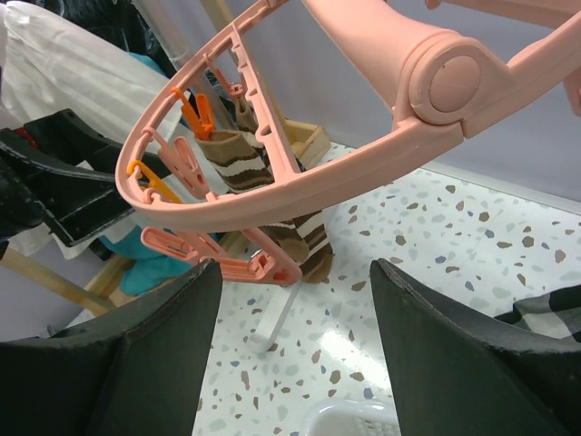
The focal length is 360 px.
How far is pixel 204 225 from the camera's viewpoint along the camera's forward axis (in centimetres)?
15.2

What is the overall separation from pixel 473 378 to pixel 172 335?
71mm

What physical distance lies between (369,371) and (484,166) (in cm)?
37.4

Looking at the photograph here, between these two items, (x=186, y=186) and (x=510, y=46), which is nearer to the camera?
(x=186, y=186)

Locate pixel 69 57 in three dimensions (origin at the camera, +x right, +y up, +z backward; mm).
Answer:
(-240, 175, -371)

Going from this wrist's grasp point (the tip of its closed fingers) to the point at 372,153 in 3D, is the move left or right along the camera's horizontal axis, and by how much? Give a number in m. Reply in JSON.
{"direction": "right", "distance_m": 0.025}

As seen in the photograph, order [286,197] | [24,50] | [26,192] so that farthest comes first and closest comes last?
[24,50] → [26,192] → [286,197]

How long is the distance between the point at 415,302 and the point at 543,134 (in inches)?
19.91

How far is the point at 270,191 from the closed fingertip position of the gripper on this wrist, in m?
0.037

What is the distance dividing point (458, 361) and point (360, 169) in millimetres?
65

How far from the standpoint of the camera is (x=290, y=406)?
486mm

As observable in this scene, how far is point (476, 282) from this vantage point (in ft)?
1.611

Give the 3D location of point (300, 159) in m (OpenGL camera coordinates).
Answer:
(0.007, 0.132, -0.737)

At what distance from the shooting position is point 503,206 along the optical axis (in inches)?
21.37

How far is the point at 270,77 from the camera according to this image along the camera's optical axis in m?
0.822

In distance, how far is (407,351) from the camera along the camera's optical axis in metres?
0.101

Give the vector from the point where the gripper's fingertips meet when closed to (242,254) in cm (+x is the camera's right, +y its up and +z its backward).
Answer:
(-10.5, -4.2, -54.2)

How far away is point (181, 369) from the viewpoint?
9.9 centimetres

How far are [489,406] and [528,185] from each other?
589mm

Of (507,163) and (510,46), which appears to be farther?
(507,163)

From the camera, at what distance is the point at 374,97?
2.114 ft

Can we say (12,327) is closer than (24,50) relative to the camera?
No

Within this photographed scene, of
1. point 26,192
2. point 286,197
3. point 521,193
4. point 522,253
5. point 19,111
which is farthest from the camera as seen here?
point 521,193

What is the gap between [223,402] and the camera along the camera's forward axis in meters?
0.524

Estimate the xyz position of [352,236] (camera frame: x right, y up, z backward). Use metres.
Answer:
(0.095, -0.022, -0.616)

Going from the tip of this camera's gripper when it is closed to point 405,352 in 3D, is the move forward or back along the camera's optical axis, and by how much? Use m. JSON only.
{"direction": "back", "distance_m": 0.046}

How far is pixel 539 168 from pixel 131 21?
0.572 meters
